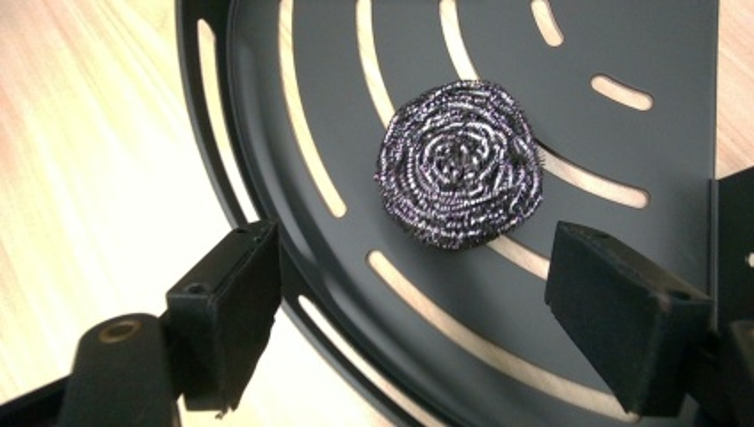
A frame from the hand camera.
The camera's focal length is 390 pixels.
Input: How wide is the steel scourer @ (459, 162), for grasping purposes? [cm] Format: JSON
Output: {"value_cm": 5.5}
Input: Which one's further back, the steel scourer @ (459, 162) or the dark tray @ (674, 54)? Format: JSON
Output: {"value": "dark tray"}
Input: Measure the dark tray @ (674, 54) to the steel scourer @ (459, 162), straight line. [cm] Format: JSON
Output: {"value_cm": 11.2}
